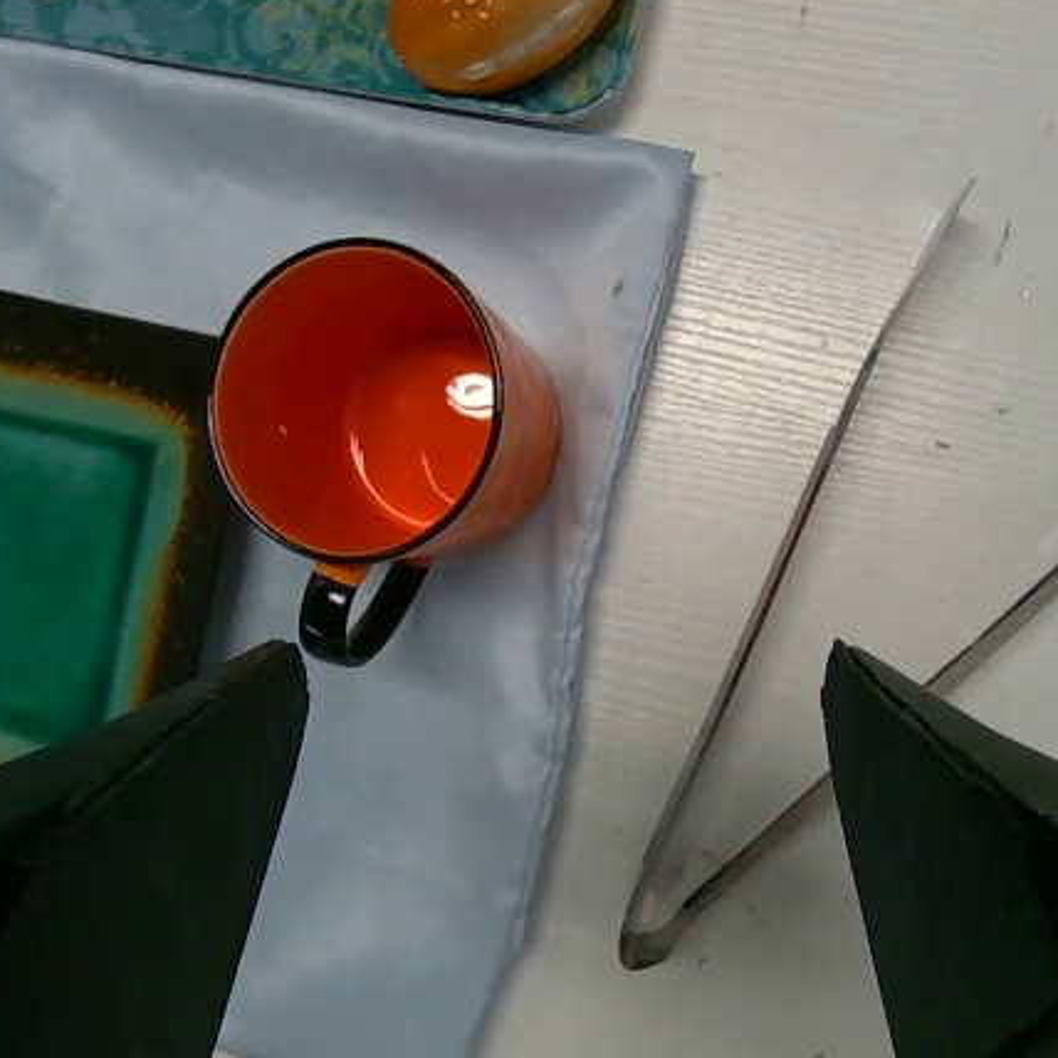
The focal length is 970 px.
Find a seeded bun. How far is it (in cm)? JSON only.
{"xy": [480, 18], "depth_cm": 29.9}
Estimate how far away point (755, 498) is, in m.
0.33
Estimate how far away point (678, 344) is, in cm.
33.2
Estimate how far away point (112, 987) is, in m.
0.09
